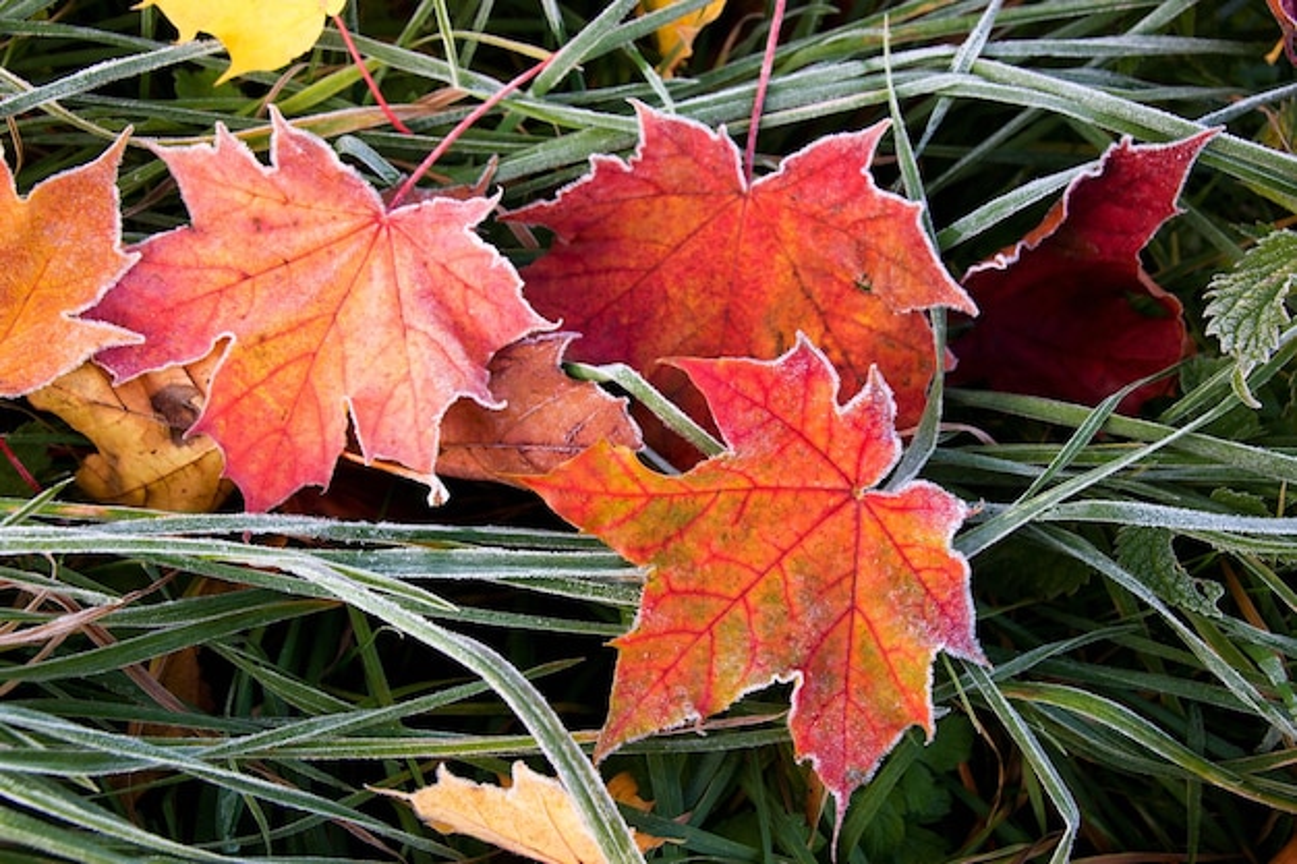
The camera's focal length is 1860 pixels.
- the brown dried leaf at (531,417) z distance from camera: 43 cm
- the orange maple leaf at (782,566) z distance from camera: 41 cm
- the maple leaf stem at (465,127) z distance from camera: 45 cm
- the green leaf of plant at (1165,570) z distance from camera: 43 cm
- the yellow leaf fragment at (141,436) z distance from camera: 43 cm
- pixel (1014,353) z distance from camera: 47 cm
